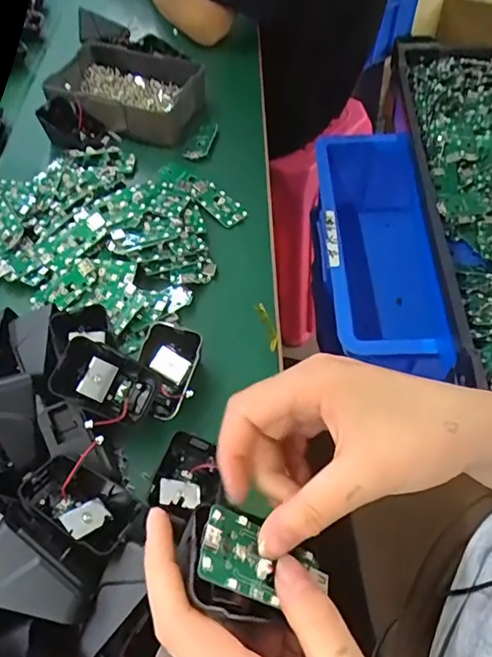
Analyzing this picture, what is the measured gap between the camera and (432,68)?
2.421 feet

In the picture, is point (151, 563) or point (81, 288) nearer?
point (151, 563)

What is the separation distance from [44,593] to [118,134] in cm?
48.7

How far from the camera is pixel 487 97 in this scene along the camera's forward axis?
73.2cm

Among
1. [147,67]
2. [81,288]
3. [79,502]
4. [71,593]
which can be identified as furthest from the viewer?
[147,67]

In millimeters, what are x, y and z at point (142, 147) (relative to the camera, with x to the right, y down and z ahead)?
(-117, -204, 575)

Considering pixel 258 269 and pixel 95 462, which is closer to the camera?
pixel 95 462

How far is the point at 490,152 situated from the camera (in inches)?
26.46

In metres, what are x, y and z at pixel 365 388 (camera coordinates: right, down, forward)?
(0.054, 0.027, 0.231)

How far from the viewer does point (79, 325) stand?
391 mm

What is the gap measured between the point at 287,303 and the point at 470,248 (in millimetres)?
619

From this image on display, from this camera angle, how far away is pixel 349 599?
45.6cm

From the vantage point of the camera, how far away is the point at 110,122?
0.583 meters

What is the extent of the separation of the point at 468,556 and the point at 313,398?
306 millimetres

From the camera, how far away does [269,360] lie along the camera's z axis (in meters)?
0.420

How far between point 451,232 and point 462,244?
2.0 centimetres

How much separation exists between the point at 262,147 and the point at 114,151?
0.168 meters

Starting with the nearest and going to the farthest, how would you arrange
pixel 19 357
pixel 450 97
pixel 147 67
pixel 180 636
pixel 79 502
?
pixel 180 636 < pixel 79 502 < pixel 19 357 < pixel 147 67 < pixel 450 97

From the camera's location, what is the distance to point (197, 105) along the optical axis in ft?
1.993

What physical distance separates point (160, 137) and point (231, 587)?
1.650 ft

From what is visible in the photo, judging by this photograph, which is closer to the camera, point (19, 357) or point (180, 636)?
point (180, 636)

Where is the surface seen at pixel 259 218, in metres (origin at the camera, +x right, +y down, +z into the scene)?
(0.013, -0.110, 0.511)

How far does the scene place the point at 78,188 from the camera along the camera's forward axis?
482mm
